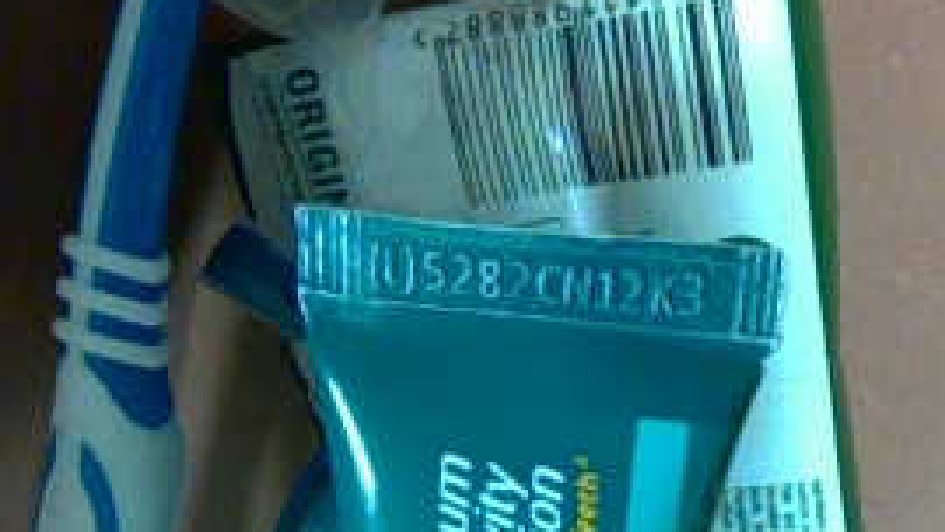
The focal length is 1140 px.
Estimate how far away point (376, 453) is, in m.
0.093
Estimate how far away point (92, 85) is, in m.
0.106
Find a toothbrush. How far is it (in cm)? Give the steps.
Position in the image: (113, 467)
Opposite edges: (44, 490), (172, 510)
Span in the image = sqrt((172 - 44)**2 + (510 - 490)**2) = 130 px
Real span ~ 1.0 cm
Distance from the camera = focal length * real span / span in the image = 1140 * 1.0 / 130 = 8.8 cm
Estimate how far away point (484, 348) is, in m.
0.089
